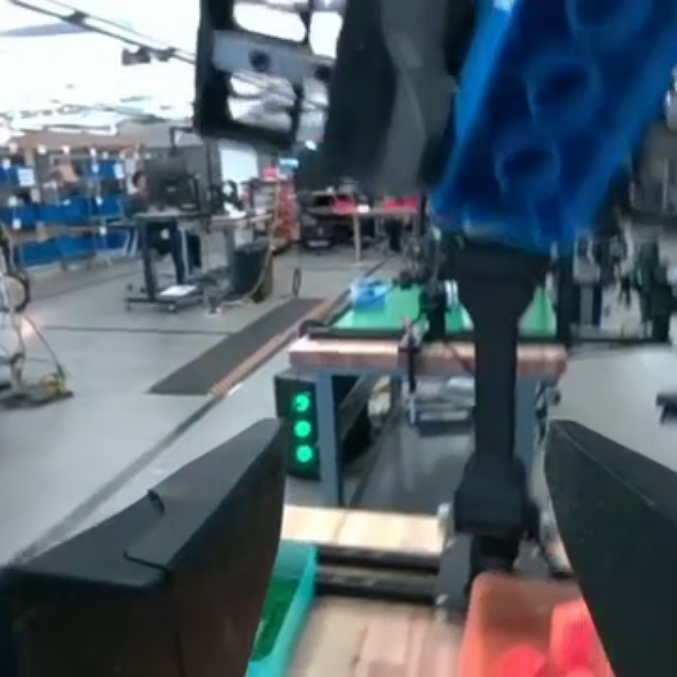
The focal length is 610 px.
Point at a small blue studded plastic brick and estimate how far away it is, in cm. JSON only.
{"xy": [566, 76], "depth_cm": 10.6}
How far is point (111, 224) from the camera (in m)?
5.992
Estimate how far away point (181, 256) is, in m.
6.478
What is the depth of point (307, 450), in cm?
276.8
